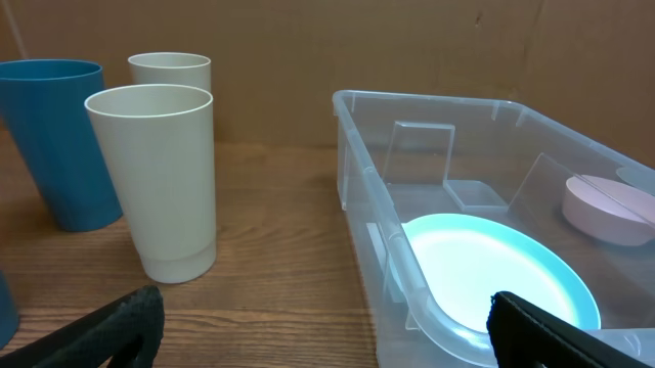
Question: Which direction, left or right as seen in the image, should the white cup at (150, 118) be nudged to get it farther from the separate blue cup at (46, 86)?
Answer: Right.

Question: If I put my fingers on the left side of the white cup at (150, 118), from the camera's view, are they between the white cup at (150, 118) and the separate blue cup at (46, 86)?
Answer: Yes.

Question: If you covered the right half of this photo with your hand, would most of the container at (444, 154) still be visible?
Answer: No.

